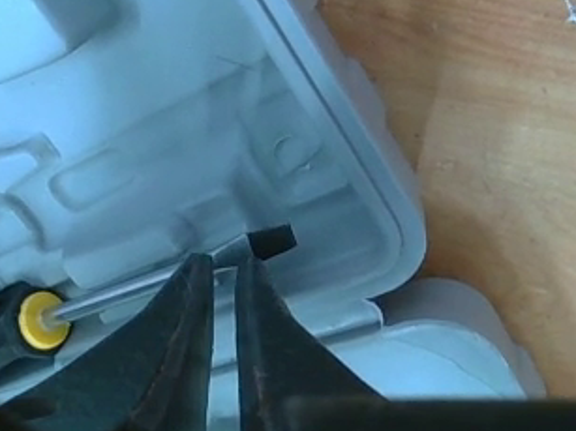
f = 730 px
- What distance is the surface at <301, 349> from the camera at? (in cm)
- Approx. 9.7 cm
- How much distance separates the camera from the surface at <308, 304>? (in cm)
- Approx. 15.1 cm
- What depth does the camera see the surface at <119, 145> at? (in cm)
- Approx. 16.1 cm
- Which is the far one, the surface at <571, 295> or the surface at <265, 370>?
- The surface at <571, 295>
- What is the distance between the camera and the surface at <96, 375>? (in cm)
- Approx. 8.6 cm
